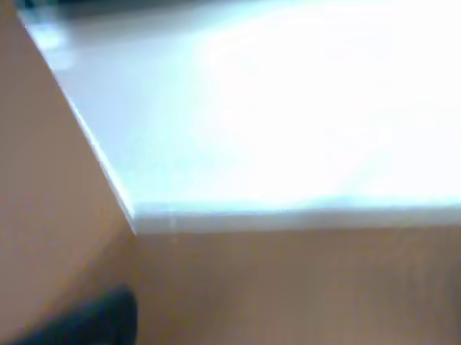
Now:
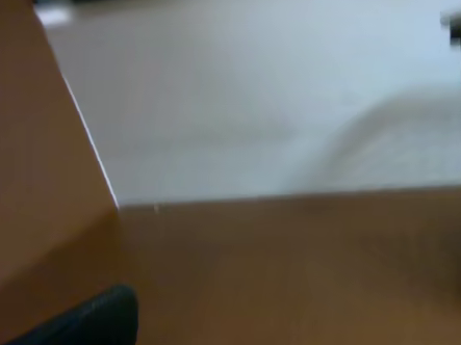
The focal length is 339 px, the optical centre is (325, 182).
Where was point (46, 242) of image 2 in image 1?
[72, 274]
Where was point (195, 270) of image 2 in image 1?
[215, 318]
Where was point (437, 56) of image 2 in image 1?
[450, 110]
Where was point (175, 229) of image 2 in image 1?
[192, 262]
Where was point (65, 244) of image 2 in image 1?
[89, 274]
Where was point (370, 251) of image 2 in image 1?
[376, 307]
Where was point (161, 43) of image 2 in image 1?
[173, 83]
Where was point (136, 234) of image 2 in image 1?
[156, 266]
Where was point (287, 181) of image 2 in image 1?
[297, 213]
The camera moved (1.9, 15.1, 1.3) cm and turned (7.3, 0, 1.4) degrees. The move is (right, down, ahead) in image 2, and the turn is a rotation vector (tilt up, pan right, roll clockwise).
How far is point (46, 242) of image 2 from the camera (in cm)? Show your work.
In image 1: (72, 274)
Lens distortion: too large to triangulate
Depth by eye ≈ 55.9 cm
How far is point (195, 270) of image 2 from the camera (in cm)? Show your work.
In image 1: (215, 318)
Lens distortion: small
Without the rotation = (215, 318) rotated by (-7.3, 0, -1.4) degrees = (212, 374)
Disparity in y = 374 - 270 = 104 px
Pixels from centre = 374 - 182 = 192 px
Depth = (focal length * move down - pixels from centre * move ahead) / disparity = (339 * 15.1 - 192 * 1.3) / 104 = (5118.9 - 249.6) / 104 = 4869.3 / 104 = 46.8 cm
